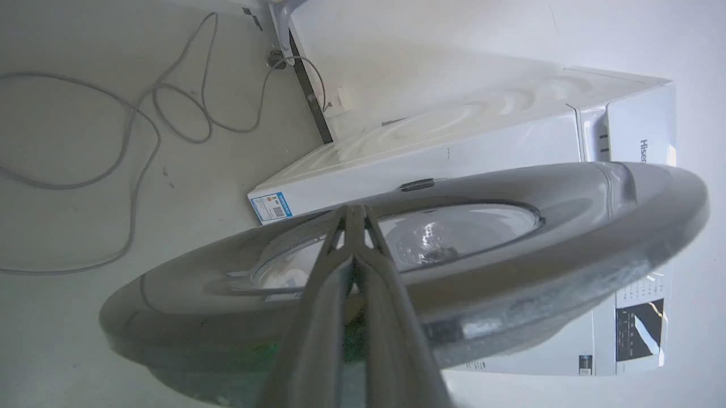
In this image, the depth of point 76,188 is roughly 0.437 meters.
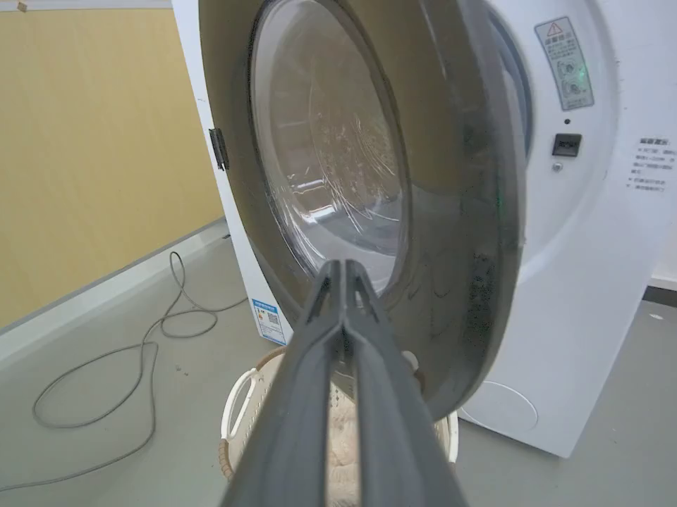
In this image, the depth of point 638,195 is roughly 0.303 meters.
